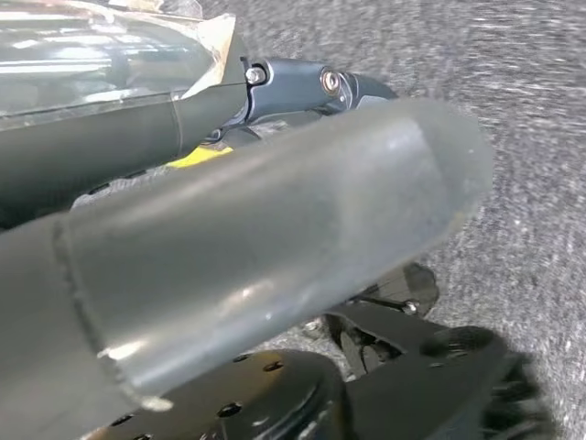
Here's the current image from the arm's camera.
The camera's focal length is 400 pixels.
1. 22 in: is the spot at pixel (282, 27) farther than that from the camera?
no
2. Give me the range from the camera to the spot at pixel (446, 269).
approx. 0.229 m
